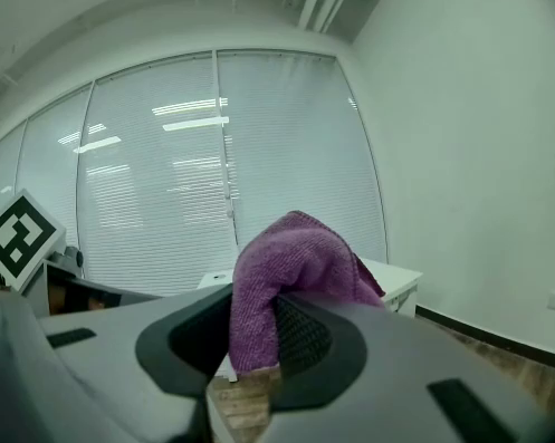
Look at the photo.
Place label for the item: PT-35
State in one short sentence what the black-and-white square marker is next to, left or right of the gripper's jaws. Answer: The marker is to the left of the gripper's jaws.
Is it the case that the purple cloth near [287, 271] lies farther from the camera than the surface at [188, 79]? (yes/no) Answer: No.
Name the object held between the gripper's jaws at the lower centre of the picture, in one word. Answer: Cloth
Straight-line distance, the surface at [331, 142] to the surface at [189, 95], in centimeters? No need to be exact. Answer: 106
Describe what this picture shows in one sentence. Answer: A gripper holds a purple cloth in a room with white walls, a wood-look floor and large windows covered by blinds.
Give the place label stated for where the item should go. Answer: The item should go to PT-35.
